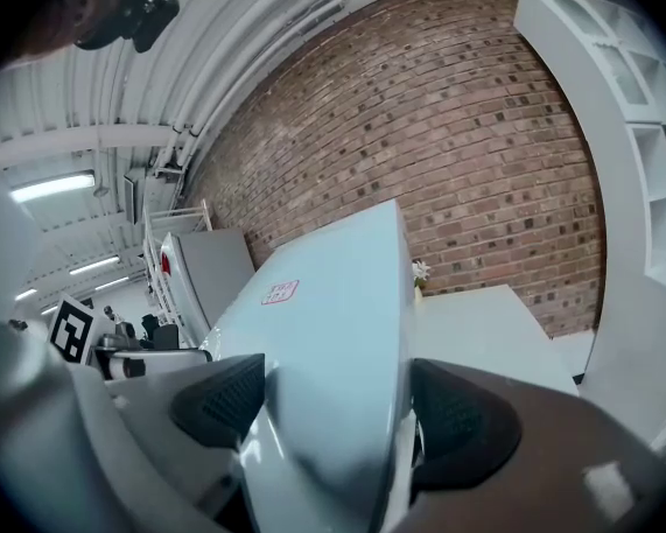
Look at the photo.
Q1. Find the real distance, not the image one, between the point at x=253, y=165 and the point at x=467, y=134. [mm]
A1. About 1334 millimetres apart.

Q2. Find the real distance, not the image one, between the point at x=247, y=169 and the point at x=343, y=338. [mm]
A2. About 1532 millimetres apart.

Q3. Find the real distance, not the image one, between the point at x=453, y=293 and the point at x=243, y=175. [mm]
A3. About 1630 millimetres apart.

